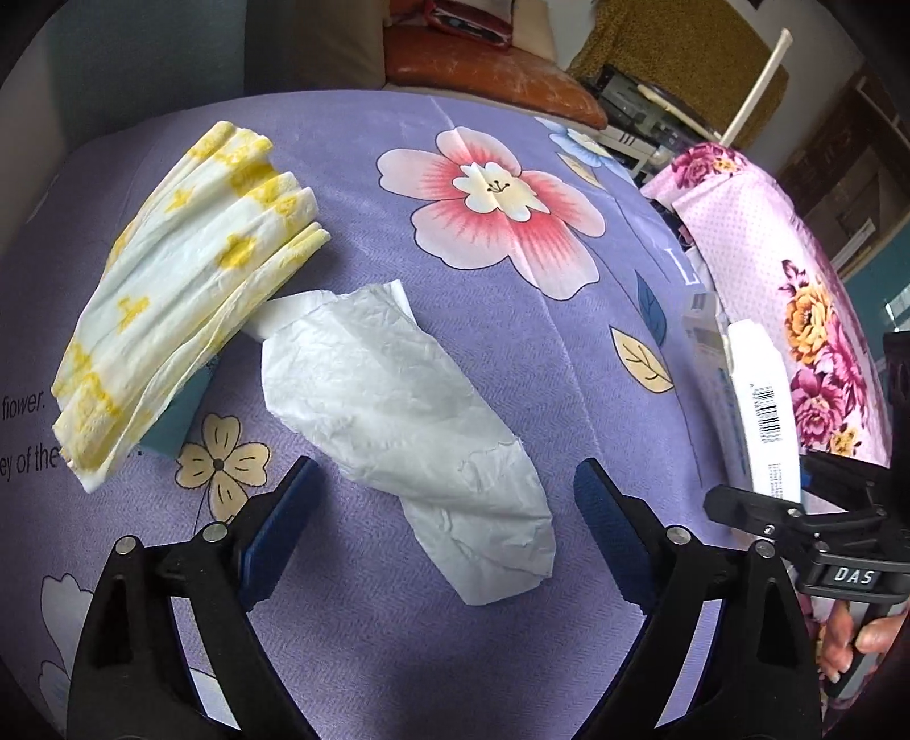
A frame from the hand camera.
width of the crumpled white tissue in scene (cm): 4.8
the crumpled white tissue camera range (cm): 10.4
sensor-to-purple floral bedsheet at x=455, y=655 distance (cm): 9.8
